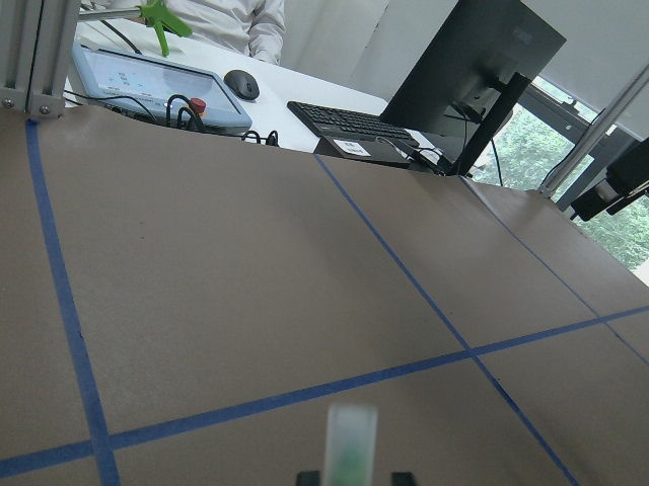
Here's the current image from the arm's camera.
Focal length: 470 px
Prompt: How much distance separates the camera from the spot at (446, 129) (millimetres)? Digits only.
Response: 1120

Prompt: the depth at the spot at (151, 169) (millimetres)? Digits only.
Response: 518

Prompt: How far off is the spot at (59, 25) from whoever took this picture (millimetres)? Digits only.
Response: 446

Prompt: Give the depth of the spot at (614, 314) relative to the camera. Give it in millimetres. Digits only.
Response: 849

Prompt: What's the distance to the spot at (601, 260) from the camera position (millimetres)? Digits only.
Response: 1075

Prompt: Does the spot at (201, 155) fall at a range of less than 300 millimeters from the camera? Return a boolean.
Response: false

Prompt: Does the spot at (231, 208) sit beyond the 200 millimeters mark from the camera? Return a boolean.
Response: true

